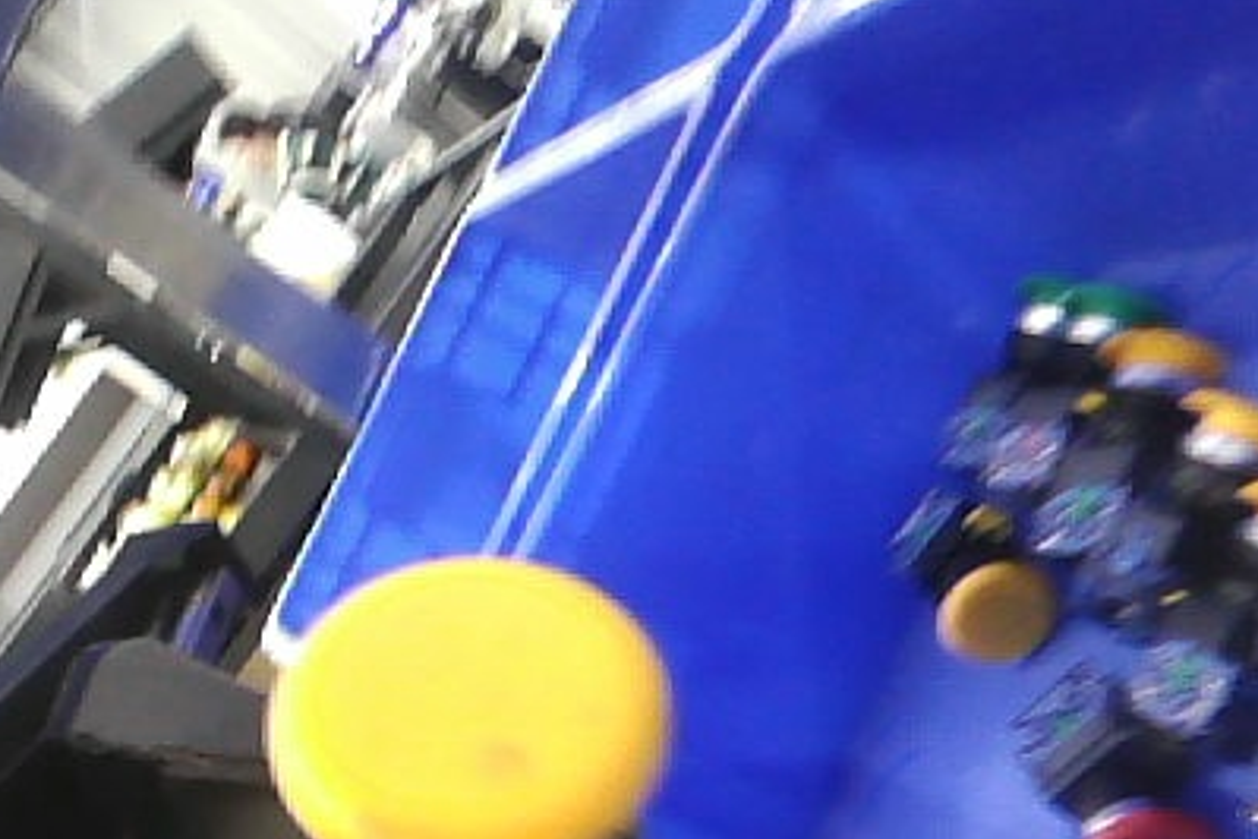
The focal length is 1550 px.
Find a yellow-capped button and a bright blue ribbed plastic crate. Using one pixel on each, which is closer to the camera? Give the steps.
Yellow-capped button: pixel (471, 714), depth ≈ 14.7 cm
Bright blue ribbed plastic crate: pixel (1228, 124), depth ≈ 47.7 cm
Compare the depths: 14.7 < 47.7
Closer to the camera: yellow-capped button
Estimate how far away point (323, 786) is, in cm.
14.3
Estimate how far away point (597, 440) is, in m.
0.57
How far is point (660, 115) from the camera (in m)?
0.67
